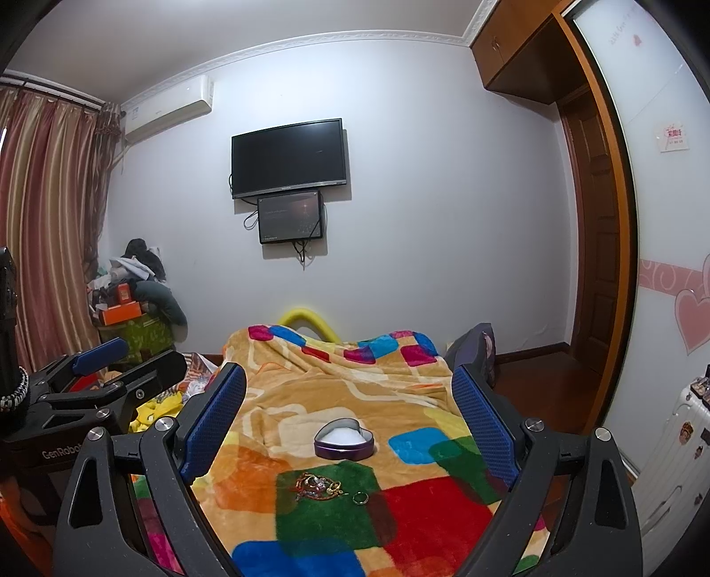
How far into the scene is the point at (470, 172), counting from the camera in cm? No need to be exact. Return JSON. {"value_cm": 155}
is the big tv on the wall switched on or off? the tv looks switched off, its screen is dark.
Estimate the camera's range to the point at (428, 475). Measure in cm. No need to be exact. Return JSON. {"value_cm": 33}
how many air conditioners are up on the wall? there's one air conditioner.
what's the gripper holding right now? nothing, it's empty
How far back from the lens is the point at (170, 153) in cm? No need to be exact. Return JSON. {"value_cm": 158}
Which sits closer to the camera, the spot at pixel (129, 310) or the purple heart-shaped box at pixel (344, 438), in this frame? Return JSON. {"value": "purple heart-shaped box"}
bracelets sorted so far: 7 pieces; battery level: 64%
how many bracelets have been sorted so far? 7 pieces
